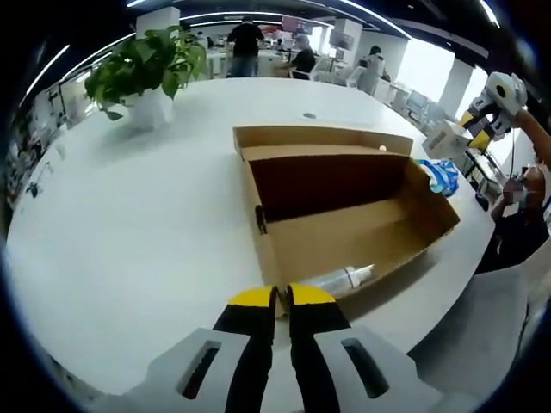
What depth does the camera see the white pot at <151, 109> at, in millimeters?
It's about 344mm away.
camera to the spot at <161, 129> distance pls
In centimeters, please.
Around 38.9cm.
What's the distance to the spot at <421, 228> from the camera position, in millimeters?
Somewhere near 260mm.
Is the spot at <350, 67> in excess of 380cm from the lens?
No
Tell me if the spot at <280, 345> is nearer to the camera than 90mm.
No
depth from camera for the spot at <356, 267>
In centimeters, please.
Maybe 21.6cm.
